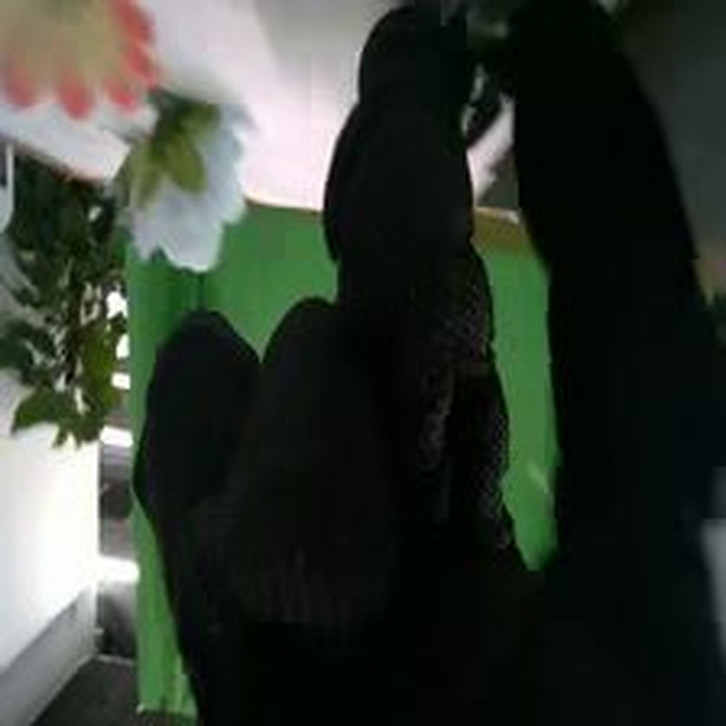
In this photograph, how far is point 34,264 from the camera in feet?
7.576

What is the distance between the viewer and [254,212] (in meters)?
1.183

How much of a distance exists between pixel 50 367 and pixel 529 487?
2893 millimetres

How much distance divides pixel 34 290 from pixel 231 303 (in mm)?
2011

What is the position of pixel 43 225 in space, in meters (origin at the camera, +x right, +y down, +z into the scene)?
(-2.058, -0.484, 2.314)

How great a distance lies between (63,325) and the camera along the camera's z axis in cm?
241.5

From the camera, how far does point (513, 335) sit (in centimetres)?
122.6

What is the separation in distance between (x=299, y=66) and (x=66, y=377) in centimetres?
308.4

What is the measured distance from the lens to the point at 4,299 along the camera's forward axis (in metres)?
2.257

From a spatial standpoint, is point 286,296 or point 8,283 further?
point 8,283

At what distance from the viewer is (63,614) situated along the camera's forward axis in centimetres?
275.4

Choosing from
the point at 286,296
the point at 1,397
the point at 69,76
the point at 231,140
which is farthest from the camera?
the point at 1,397

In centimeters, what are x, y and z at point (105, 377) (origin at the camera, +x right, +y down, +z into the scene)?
(-183.8, 6.9, 255.6)

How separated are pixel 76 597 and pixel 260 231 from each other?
287.2 cm

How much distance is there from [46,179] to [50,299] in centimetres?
42.8

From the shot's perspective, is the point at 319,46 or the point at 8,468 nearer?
the point at 319,46

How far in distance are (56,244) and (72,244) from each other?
85 millimetres

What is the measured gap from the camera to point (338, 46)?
0.094 metres

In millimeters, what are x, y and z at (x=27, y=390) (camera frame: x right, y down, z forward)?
(-2210, 111, 2368)

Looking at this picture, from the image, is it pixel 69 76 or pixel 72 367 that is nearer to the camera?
pixel 69 76

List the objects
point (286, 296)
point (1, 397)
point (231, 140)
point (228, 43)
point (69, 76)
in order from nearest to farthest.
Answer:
point (69, 76)
point (228, 43)
point (231, 140)
point (286, 296)
point (1, 397)

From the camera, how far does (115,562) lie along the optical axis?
299.8 centimetres

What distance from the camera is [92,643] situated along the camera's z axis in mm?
2926
